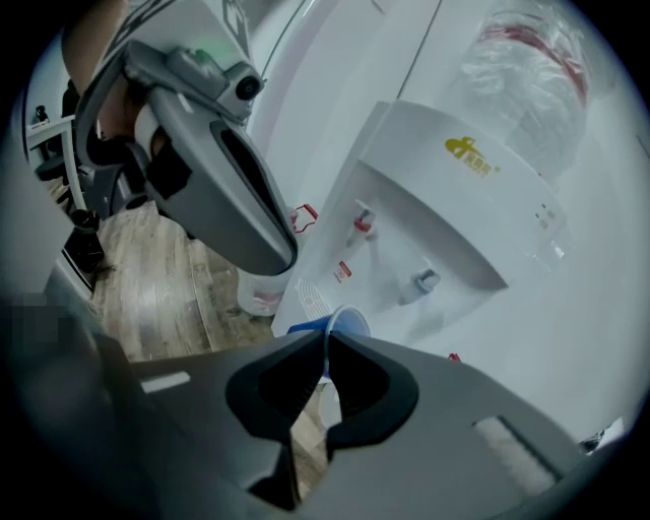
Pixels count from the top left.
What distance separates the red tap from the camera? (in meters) 0.197
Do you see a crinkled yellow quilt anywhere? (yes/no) no
